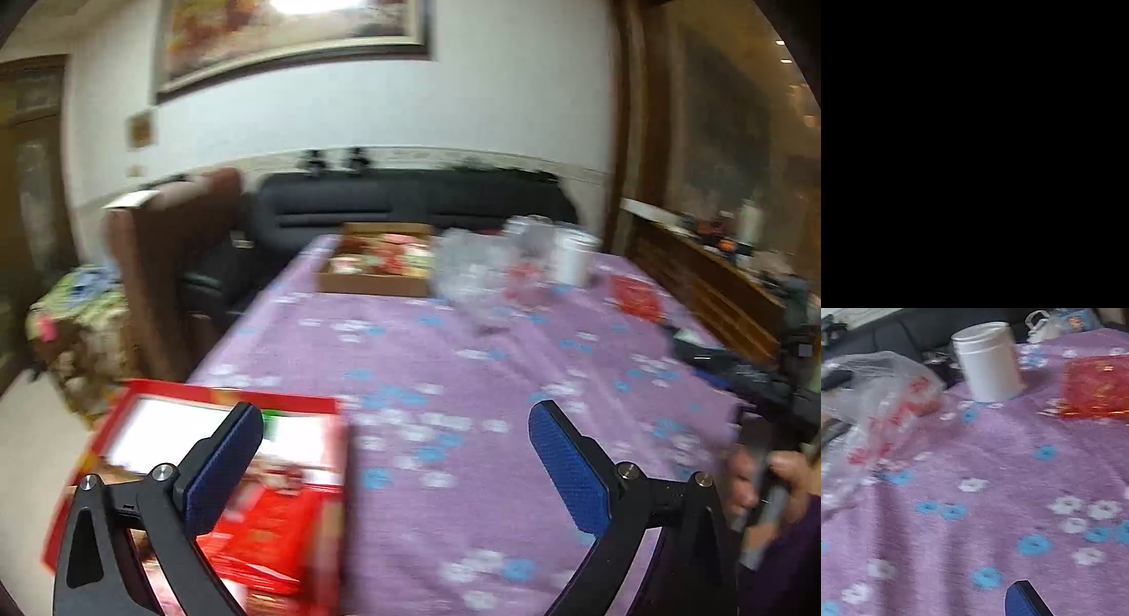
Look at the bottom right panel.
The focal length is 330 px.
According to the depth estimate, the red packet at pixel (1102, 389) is 0.399 m from the camera.
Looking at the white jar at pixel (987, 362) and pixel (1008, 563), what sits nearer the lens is pixel (1008, 563).
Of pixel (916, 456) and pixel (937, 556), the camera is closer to pixel (937, 556).
